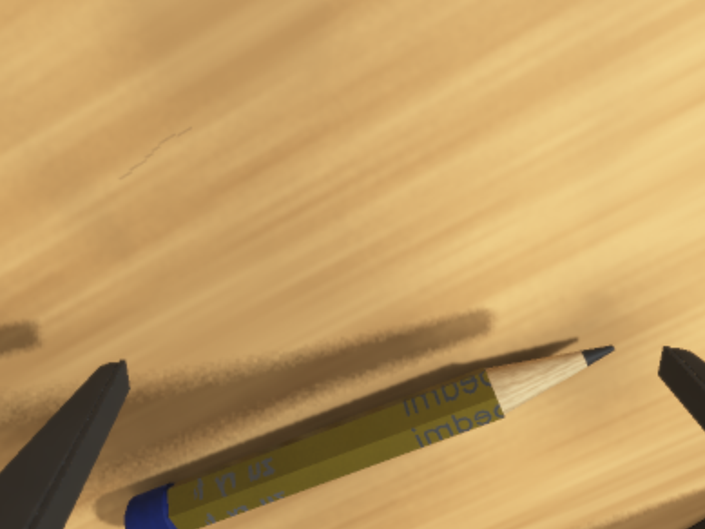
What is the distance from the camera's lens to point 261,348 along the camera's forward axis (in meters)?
0.128

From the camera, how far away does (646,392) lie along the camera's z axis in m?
0.138

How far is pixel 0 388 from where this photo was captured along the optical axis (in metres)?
0.129

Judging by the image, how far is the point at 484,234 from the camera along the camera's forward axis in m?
0.118

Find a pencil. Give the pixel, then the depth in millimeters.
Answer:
(345, 446), 129 millimeters

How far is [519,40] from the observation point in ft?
0.333

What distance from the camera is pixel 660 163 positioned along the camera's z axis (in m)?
0.113

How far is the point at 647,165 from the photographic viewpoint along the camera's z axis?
4.46 inches
